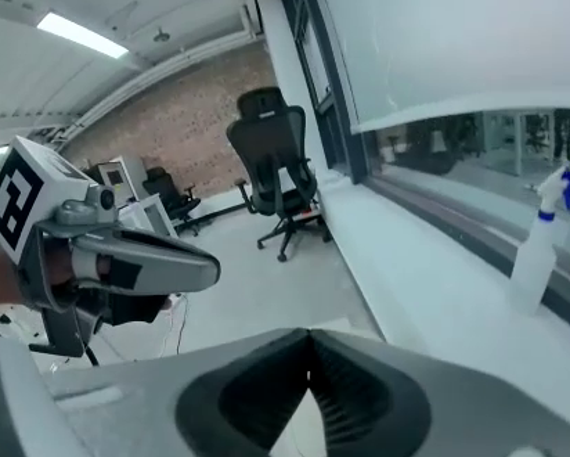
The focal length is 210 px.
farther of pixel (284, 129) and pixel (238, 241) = pixel (238, 241)
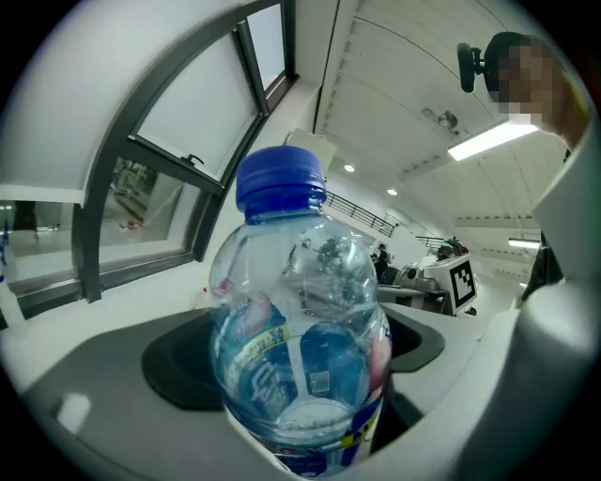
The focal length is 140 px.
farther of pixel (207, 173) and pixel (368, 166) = pixel (368, 166)
